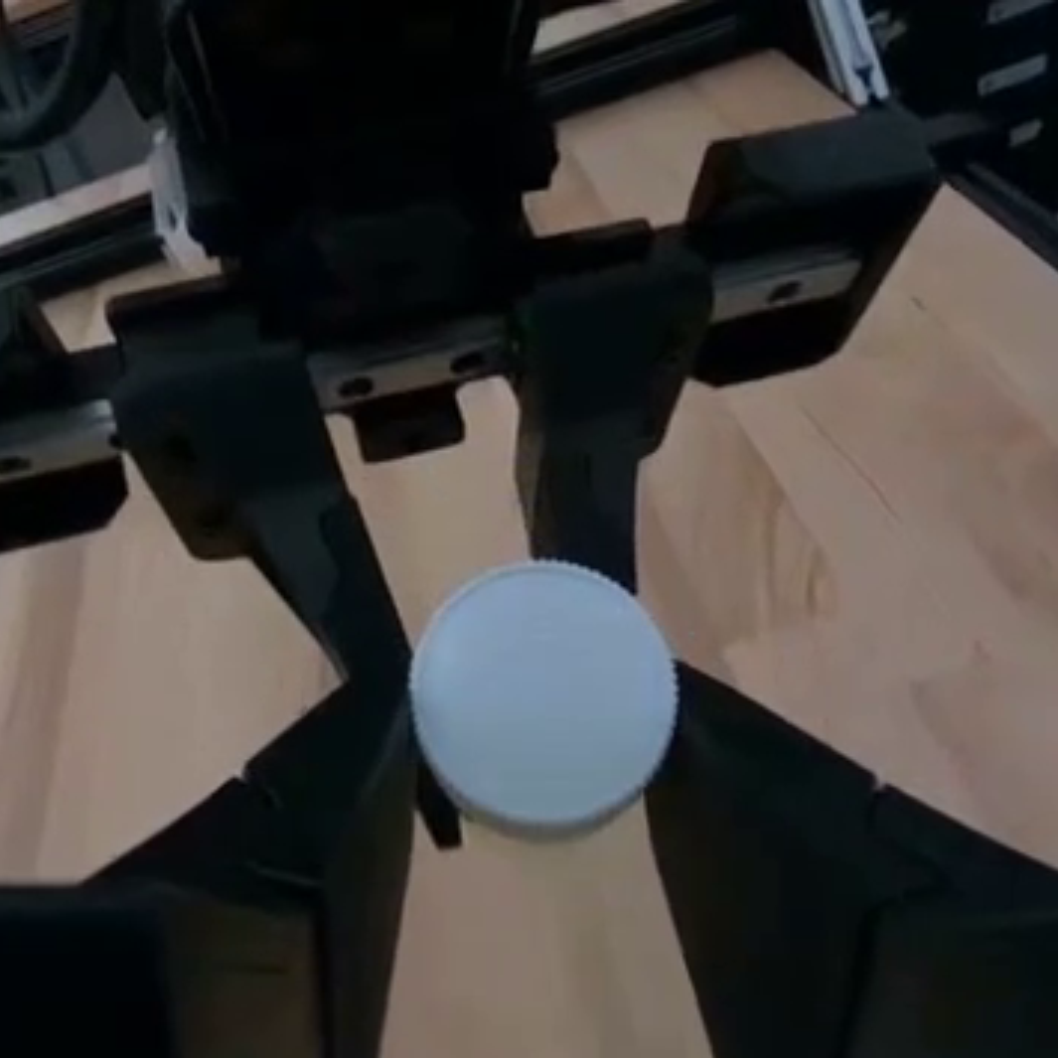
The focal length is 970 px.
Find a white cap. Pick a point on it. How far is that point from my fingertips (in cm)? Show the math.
Where the fingertips would meet: pixel (545, 716), depth ≈ 11.0 cm
White cap: pixel (546, 666), depth ≈ 9.5 cm
Ahead = object depth - fingertip depth = 9.5 - 11.0 = -1.5 cm
Right of the fingertips ≈ -0.1 cm
Down from the fingertips ≈ -0.7 cm
Straight-line distance = √(ahead² + right² + down²) = √((-1.5)² + (-0.1)² + (-0.7)²) = 1.7 cm
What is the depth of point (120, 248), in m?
0.653
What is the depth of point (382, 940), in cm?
8.4
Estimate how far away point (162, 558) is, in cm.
43.7
